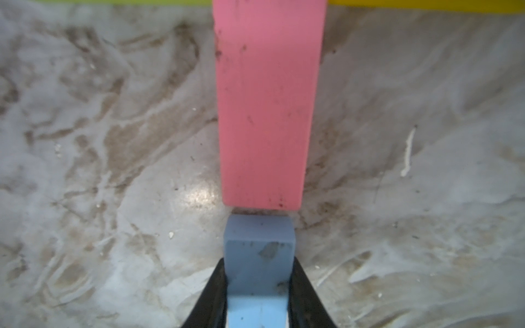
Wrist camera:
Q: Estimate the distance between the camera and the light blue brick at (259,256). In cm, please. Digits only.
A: 7.4
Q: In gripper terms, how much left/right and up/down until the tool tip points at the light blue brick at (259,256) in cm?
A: left 0.0, then up 2.4
